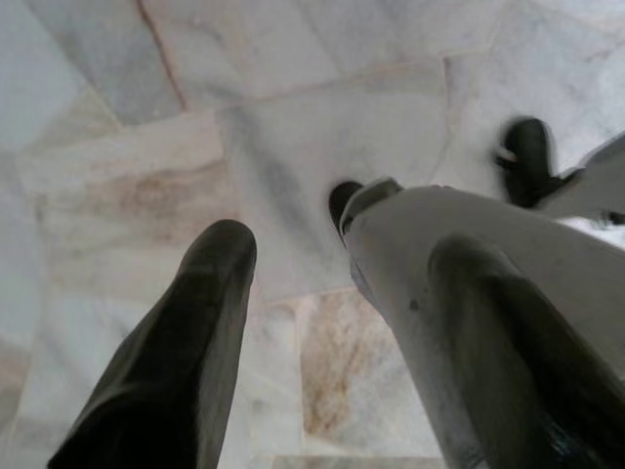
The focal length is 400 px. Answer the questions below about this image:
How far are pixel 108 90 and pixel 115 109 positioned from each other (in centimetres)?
3.0

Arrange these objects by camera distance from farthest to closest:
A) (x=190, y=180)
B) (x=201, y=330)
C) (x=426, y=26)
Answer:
(x=190, y=180)
(x=426, y=26)
(x=201, y=330)

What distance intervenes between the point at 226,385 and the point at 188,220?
58.8 cm

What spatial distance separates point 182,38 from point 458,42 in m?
0.40

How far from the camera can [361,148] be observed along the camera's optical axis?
0.60m

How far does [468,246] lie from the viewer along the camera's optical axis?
0.09m

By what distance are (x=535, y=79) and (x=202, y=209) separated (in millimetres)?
531

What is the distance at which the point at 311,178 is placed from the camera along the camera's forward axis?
2.000 feet

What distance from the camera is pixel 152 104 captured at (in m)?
0.60

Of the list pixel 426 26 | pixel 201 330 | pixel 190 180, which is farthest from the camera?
pixel 190 180

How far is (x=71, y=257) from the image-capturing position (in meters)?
0.65

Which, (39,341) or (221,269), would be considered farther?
(39,341)

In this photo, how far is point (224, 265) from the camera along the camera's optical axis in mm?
81

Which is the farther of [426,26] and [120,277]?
[120,277]

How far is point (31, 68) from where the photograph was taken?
597 millimetres

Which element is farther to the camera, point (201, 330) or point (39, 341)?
point (39, 341)

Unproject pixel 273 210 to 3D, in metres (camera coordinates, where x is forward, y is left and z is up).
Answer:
(0.622, 0.064, 0.035)

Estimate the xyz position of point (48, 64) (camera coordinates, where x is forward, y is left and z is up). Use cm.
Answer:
(59.5, 40.1, 25.2)

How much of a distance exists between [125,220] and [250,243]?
0.61 m

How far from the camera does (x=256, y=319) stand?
25.89 inches

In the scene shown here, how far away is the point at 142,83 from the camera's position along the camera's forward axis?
0.59 m

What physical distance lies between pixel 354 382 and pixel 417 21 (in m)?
0.57

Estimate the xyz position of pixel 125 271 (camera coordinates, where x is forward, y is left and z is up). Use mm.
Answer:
(654, 313, -63)
